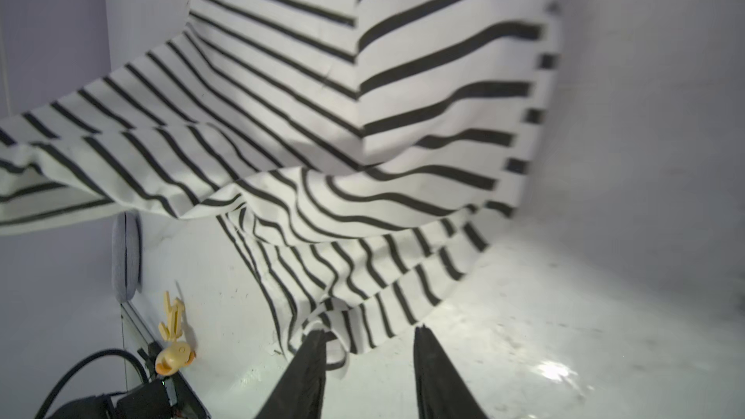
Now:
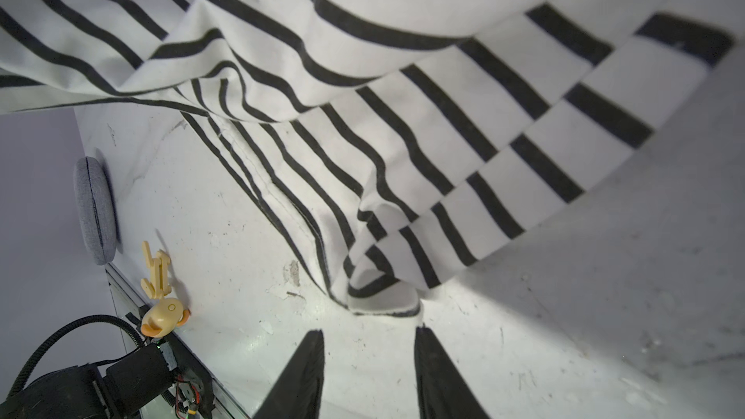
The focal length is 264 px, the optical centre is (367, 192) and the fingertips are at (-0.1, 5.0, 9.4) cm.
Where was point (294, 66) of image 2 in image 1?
[285, 220]
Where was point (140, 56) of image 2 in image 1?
[197, 197]
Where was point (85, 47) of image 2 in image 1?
[166, 189]
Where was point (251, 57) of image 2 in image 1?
[260, 214]
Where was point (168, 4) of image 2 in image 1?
[218, 169]
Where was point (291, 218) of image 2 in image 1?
[279, 299]
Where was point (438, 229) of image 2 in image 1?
[360, 318]
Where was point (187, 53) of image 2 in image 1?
[223, 204]
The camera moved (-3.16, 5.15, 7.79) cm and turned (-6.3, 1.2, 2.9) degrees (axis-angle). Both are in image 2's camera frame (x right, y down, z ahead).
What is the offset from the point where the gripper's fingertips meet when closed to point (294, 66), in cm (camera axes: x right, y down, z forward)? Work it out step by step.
Same point in image 1: (285, 220)
Lens distortion: small
Without the rotation = (285, 220) rotated by (6.3, -1.2, -2.9) degrees = (280, 195)
Parallax in y = 195 - 66 = 129 px
Pixels from centre = 195 - 192 = 3 px
Depth = (focal length * move down - pixels from centre * move ahead) / parallax = (264 * 5.15 - 3 * 7.79) / 129 = (1359.6 - 23.37) / 129 = 1336.23 / 129 = 10.4 cm
Right of the camera ≈ -2.9 cm
Down from the camera ≈ -4.7 cm
Offset = (right, down, depth) - fingertips = (-2.9, -4.7, 10.4) - (-0.1, 5.0, 9.4) = (-2.8, -9.7, 1.0) cm
Between the fingers? no
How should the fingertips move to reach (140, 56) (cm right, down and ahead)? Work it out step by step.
Same point in image 1: (197, 197)
Lens distortion: small
Without the rotation = (197, 197) rotated by (6.3, -1.2, -2.9) degrees = (188, 177)
Parallax in y = 177 - 56 = 121 px
Pixels from centre = 177 - 192 = -15 px
Depth = (focal length * move down - pixels from centre * move ahead) / parallax = (264 * 5.15 - (-15) * 7.79) / 121 = (1359.6 - (-116.85)) / 121 = 1476.45 / 121 = 12.2 cm
Right of the camera ≈ -10.5 cm
Down from the camera ≈ -5.9 cm
Offset = (right, down, depth) - fingertips = (-10.5, -5.9, 12.2) - (-0.1, 5.0, 9.4) = (-10.4, -10.9, 2.8) cm
Between the fingers? no
